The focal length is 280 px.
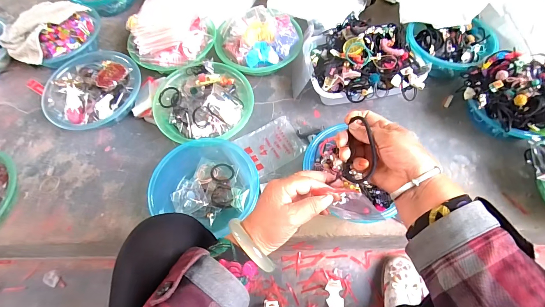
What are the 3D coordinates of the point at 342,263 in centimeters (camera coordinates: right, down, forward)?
(18.9, 29.4, 74.5)

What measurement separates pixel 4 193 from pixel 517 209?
1093 millimetres

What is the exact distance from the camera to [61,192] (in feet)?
2.19

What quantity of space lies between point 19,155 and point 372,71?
0.89 m

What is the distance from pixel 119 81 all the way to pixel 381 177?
66.4cm

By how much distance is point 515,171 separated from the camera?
2.178ft

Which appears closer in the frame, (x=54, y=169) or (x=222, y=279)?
(x=222, y=279)

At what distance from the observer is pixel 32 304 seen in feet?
2.37

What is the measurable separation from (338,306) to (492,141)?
55.6 centimetres

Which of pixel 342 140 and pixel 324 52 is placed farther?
pixel 324 52

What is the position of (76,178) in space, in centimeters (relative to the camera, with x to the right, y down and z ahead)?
(-46.8, 6.0, 68.3)

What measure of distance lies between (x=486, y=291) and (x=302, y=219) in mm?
173

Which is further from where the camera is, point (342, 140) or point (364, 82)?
point (364, 82)

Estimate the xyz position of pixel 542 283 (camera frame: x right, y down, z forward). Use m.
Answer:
(0.230, 0.111, 0.235)

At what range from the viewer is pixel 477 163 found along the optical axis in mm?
666

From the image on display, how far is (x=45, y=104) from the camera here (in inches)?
27.44

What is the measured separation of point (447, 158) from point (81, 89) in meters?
0.91

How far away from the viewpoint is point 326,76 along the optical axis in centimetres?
68.4

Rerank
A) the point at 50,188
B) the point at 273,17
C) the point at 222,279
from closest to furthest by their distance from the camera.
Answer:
the point at 222,279, the point at 50,188, the point at 273,17

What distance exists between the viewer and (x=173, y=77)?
0.73 m

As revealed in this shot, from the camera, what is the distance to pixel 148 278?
1.088 feet

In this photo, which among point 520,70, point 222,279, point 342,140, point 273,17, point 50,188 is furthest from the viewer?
point 273,17

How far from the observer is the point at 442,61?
0.73 m
